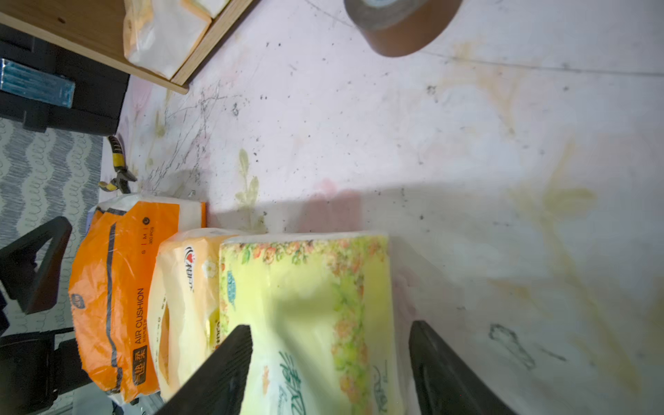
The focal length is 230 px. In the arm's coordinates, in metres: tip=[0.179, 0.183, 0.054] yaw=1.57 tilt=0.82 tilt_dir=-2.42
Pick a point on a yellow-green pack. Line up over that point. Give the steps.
Yellow-green pack: pixel (305, 288)
Spot straight below the gripper: (330, 335)
Error right in the picture ≈ -0.007 m
Error up in the picture ≈ 0.018 m
Picture right, in the arm's axes = (cos(yaw), sin(yaw)) = (cos(1.57), sin(1.57)) = (0.001, 1.000)
Picture up, in the arm's axes = (-sin(yaw), cos(yaw)) = (-1.000, 0.001)
Move = error right × picture right + error up × picture up = -0.007 × (0.001, 1.000) + 0.018 × (-1.000, 0.001) = (-0.018, -0.007) m
New position = tip + move = (0.179, 0.183) + (-0.018, -0.007) = (0.161, 0.176) m
Distance to move = √((-0.018)² + (-0.007)²) = 0.019 m
Lined up already (within 0.02 m)? 0.019 < 0.02, so yes
